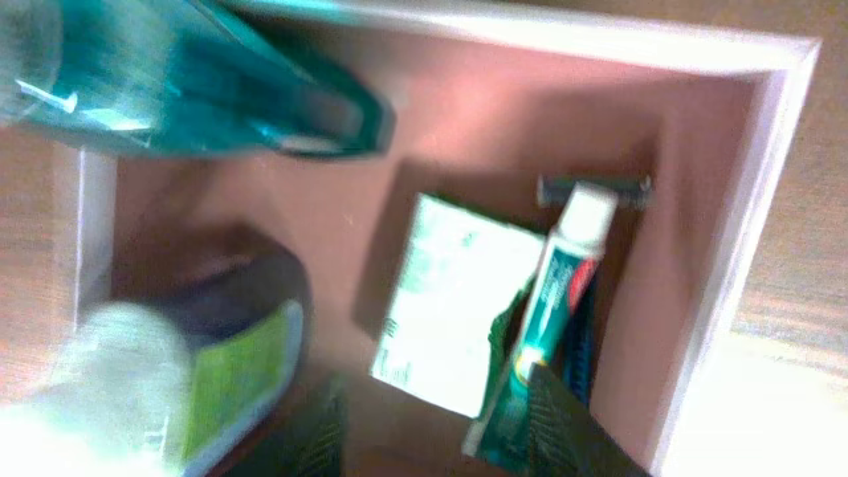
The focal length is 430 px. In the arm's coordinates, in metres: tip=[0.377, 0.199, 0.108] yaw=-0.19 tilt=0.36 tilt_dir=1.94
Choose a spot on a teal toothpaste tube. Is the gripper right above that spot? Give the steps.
Teal toothpaste tube: at (496, 439)
Where the gripper would land: (460, 298)
Gap right in the image ≈ 0.017 m
Gap up in the image ≈ -0.066 m
Image right, in the arm's axes = (cos(yaw), sin(yaw)) = (cos(-0.19), sin(-0.19)) = (0.982, -0.189)
Image up, in the arm's axes = (-sin(yaw), cos(yaw)) = (0.189, 0.982)
Move = gap right · image right + gap up · image up = 0.017 · (0.982, -0.189) + (-0.066) · (0.189, 0.982) = (0.004, -0.068) m
Target = tip + move = (0.377, 0.199) + (0.004, -0.068) = (0.381, 0.131) m
Distance to move = √(0.004² + (-0.068)²) = 0.068 m
Lined up (within 0.02 m)? 0.068 ≥ 0.02, so no
